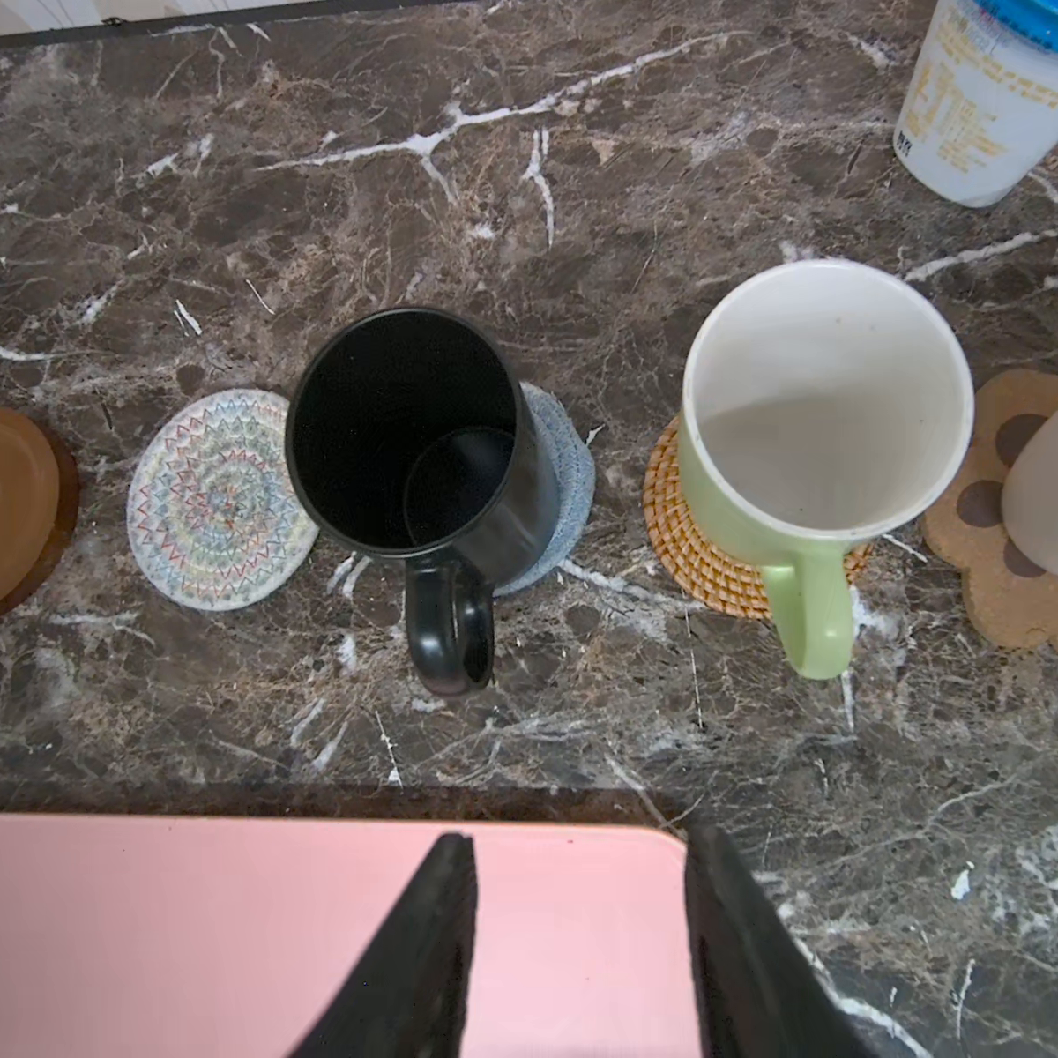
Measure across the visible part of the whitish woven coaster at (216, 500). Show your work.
Physical span ~ 10.7 cm
Edge pixels: (191, 403), (240, 608)
Span in the image = sqrt((240 - 191)**2 + (608 - 403)**2) = 211 px
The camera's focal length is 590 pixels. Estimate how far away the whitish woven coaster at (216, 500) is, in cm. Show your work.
Distance = focal length * physical span / span in the image = 590 * 10.7 / 211 = 29.9 cm
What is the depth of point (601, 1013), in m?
0.242
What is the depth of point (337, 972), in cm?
25.5
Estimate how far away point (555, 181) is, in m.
0.328
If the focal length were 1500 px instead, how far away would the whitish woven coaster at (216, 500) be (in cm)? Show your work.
Distance = focal length * physical span / span in the image = 1500 * 10.7 / 211 = 76.1 cm
